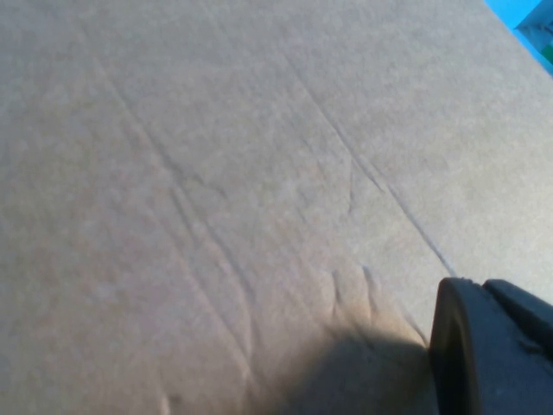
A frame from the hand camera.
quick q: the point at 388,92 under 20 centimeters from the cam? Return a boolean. true
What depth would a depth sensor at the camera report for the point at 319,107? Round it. Looks like 15 centimeters.
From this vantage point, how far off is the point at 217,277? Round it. Depth: 11 centimeters.
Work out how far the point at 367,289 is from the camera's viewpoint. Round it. About 12 centimeters from the camera.
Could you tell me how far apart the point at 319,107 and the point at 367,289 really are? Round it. Just about 6 centimeters.
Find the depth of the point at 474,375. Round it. Estimated at 7 centimeters.
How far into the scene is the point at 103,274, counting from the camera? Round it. 10 centimeters from the camera.
